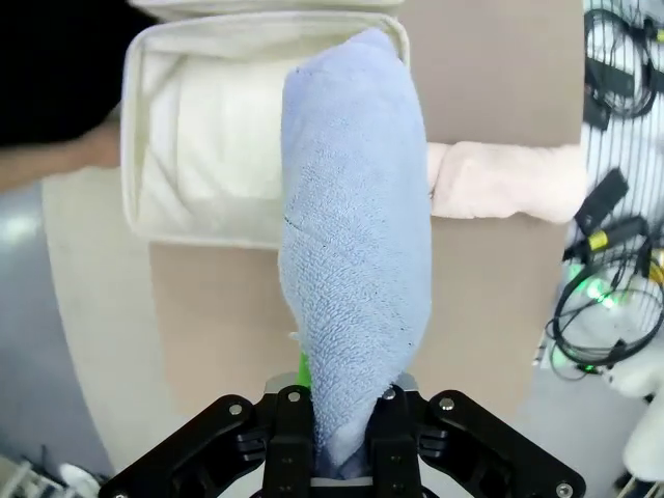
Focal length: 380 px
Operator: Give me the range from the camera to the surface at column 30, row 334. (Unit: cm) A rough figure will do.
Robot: 158
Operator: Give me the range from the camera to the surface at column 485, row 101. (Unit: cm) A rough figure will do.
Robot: 42
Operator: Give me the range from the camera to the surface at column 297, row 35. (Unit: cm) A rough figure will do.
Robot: 32
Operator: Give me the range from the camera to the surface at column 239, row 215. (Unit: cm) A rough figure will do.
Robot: 44
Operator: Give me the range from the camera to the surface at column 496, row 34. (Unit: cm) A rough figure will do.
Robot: 40
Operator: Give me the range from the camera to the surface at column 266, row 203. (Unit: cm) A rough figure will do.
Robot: 45
